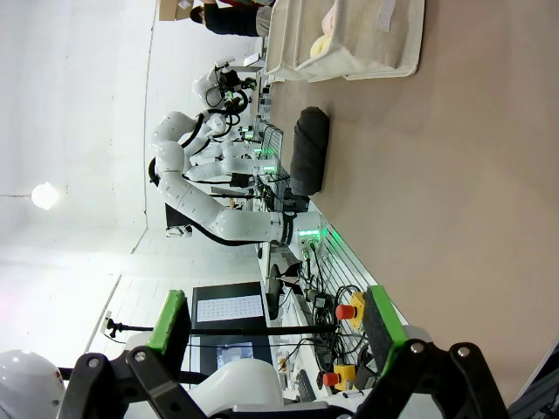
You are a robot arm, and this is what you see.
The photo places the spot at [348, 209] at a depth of 2.0 ft.
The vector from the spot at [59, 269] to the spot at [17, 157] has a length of 7.4 ft.
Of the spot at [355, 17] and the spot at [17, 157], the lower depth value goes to the spot at [355, 17].
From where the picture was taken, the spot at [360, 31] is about 1.1 ft away.
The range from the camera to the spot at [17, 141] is 12.9 ft.
